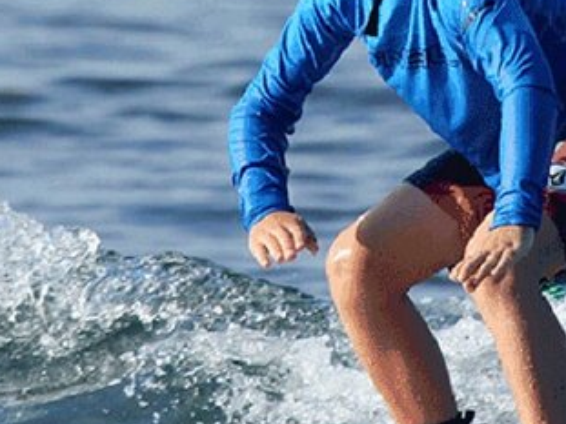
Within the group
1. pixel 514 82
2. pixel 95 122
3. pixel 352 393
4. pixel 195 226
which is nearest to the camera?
pixel 514 82

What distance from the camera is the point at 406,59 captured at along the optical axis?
981 cm

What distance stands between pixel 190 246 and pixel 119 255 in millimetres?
1572

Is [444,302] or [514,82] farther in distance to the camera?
[444,302]

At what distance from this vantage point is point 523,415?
9.52m

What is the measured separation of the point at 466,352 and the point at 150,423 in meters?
1.02

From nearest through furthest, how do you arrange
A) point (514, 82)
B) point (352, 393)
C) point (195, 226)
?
point (514, 82), point (352, 393), point (195, 226)

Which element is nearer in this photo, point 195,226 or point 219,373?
point 219,373

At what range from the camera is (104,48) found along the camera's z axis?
2502 centimetres

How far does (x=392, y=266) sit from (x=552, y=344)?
0.40 m

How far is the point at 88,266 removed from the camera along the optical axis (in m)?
15.0

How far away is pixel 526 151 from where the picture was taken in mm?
9095

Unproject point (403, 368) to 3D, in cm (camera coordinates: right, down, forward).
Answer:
(24, 31, 989)

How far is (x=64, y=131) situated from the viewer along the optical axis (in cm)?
2131

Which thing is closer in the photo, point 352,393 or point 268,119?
point 268,119

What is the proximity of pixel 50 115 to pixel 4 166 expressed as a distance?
2012mm

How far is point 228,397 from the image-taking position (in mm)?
13340

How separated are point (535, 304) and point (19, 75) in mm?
14327

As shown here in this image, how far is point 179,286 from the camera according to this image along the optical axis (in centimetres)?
1483

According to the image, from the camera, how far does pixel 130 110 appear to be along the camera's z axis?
22385mm

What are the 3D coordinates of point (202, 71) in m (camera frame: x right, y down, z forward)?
(-0.38, -0.67, 24.00)

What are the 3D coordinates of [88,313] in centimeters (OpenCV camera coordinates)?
(-56, 29, 1451)

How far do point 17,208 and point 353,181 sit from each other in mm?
1749
